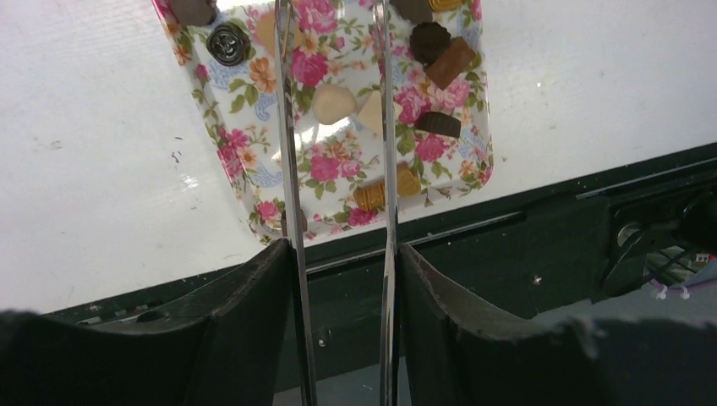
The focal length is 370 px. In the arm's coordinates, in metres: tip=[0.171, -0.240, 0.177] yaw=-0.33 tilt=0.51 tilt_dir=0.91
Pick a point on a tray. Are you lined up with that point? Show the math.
Tray: pixel (238, 161)
Going straight down, the gripper lands at: (315, 149)
Error right in the image ≈ -0.062 m
Error up in the image ≈ -0.007 m
Image right, in the arm's axes = (cos(yaw), sin(yaw)) = (cos(-0.33), sin(-0.33)) = (0.946, -0.324)
Image up, in the arm's axes = (-sin(yaw), cos(yaw)) = (0.324, 0.946)
Move = error right × image right + error up × image up = -0.062 × (0.946, -0.324) + (-0.007) × (0.324, 0.946) = (-0.061, 0.013) m
Target = tip + move = (0.171, -0.240) + (-0.061, 0.013) = (0.110, -0.227) m
Length of the move = √((-0.061)² + 0.013²) = 0.062 m
Lined up (within 0.02 m)? 0.062 ≥ 0.02, so no
